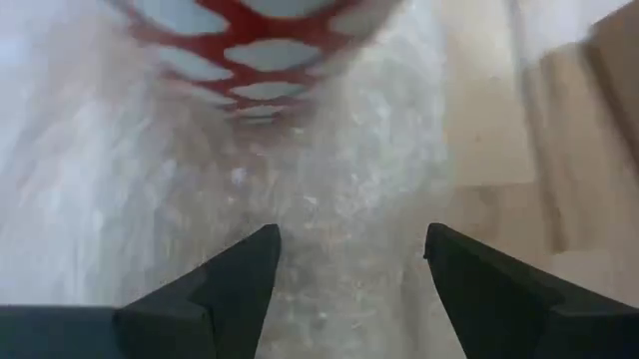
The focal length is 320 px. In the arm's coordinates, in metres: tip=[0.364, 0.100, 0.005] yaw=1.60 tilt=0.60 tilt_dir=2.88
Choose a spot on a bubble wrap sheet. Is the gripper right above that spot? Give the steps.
Bubble wrap sheet: at (143, 182)
Spot straight below the gripper: (342, 236)
Offset right in the picture ~ -0.069 m
Offset up in the picture ~ 0.016 m
Picture right, in the arm's axes = (cos(yaw), sin(yaw)) = (cos(1.60), sin(1.60)) = (-0.029, 1.000)
Picture up, in the arm's axes = (-sin(yaw), cos(yaw)) = (-1.000, -0.029)
Move = offset right * picture right + offset up * picture up = -0.069 * (-0.029, 1.000) + 0.016 * (-1.000, -0.029) = (-0.014, -0.069) m
Target = tip + move = (0.364, 0.100) + (-0.014, -0.069) = (0.350, 0.031) m
Length of the move = sqrt((-0.014)**2 + (-0.069)**2) = 0.070 m
Lined up (within 0.02 m)? 0.070 >= 0.02, so no
